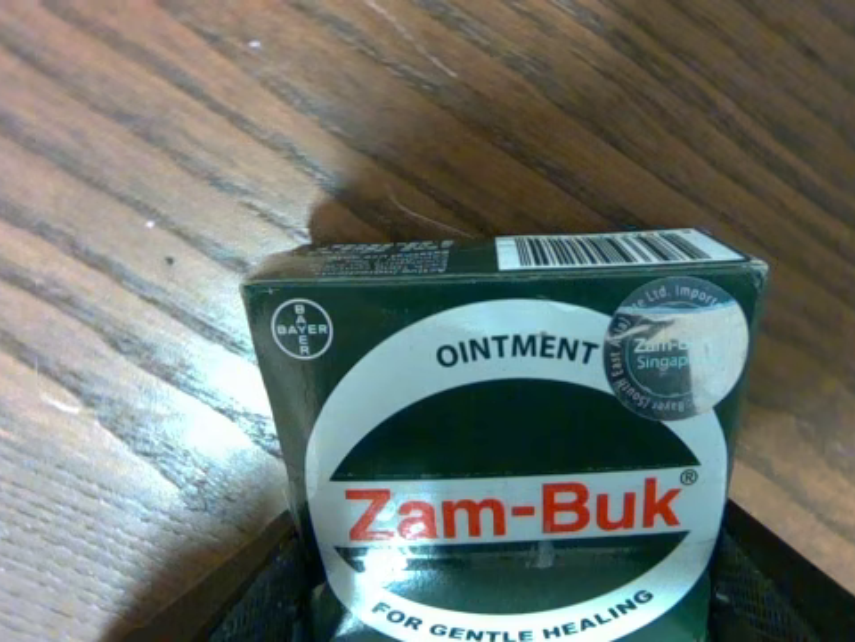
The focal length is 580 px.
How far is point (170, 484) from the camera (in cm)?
10.5
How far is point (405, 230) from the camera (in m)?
0.093
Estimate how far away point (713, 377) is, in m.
0.068
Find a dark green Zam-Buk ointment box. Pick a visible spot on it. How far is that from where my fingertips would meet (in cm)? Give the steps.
Where the fingertips would meet: at (490, 526), depth ≈ 9.5 cm
Dark green Zam-Buk ointment box: at (503, 375), depth ≈ 6.7 cm
Forward = object depth − fingertip depth = 6.7 − 9.5 = -2.8 cm
Right of the fingertips ≈ 0.2 cm
Down from the fingertips ≈ -2.8 cm
Total distance = √(forward² + right² + down²) = √((-2.8)² + 0.2² + (-2.8)²) = 4.0 cm
